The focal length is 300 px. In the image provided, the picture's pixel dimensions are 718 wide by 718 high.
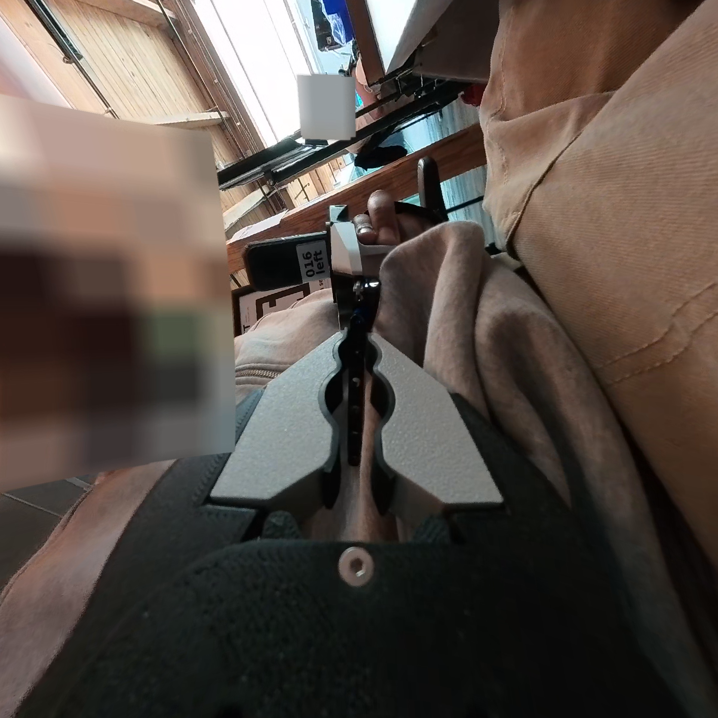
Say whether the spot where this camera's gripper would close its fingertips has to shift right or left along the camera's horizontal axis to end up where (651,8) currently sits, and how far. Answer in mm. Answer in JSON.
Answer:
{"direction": "right", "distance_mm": 106}

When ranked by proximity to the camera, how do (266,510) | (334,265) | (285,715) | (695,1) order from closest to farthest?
(285,715), (266,510), (695,1), (334,265)

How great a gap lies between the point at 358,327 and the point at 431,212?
165mm

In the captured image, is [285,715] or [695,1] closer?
[285,715]

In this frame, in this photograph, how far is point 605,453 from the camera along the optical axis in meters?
0.083

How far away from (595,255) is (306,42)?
648.0cm

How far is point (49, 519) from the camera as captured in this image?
1455 mm

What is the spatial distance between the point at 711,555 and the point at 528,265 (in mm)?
107

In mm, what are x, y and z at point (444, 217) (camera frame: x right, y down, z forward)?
(102, -168, 359)

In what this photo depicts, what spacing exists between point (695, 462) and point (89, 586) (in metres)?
0.271

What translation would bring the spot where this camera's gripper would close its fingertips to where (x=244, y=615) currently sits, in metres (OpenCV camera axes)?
(-0.017, 0.052, -0.108)

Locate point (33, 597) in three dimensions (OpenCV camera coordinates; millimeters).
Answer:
(-190, 138, 175)

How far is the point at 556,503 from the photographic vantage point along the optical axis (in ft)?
0.208

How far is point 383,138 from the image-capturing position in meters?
2.086

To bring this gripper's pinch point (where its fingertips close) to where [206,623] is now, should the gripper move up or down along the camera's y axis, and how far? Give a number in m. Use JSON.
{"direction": "down", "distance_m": 0.053}

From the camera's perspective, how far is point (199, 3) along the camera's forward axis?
4.294 m

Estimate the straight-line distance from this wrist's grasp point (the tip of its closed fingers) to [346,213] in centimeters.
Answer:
12.2

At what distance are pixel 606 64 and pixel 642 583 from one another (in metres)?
0.189

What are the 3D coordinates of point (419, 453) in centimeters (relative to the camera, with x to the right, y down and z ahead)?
(1.5, 2.3, 7.4)

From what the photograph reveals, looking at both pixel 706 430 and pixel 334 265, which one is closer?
pixel 706 430

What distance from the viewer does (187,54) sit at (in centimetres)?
436.9

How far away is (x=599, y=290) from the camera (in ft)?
0.315

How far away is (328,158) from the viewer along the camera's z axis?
2.711 ft

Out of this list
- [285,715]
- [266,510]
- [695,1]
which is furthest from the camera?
[695,1]

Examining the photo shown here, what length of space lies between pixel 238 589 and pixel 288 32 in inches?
261.07

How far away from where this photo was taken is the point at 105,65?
337.2 cm
